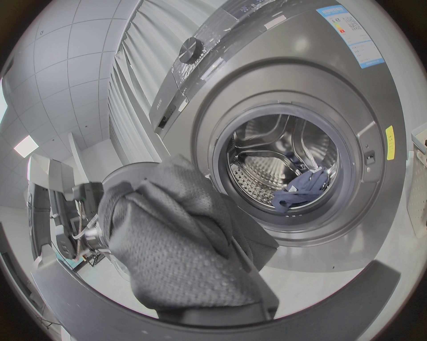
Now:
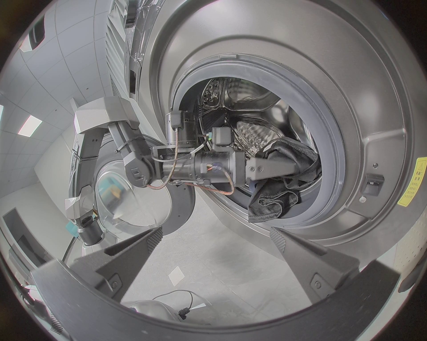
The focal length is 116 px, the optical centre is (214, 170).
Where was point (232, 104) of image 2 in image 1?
[241, 142]
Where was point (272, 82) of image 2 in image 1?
[310, 117]
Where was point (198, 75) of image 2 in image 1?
[259, 112]
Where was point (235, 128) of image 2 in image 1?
[243, 164]
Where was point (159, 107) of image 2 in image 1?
[196, 140]
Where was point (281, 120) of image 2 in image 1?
[283, 149]
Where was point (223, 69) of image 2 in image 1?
[281, 109]
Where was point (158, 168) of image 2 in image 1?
moved
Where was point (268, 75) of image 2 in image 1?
[308, 113]
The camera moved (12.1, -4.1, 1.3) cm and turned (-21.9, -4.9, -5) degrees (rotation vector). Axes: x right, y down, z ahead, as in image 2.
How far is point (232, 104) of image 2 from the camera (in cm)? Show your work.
Same point in image 1: (241, 142)
Lens distortion: too large to triangulate
Depth by eye ≈ 44.7 cm
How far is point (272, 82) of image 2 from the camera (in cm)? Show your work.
Same point in image 1: (310, 117)
Lens distortion: too large to triangulate
Depth by eye ≈ 7.3 cm
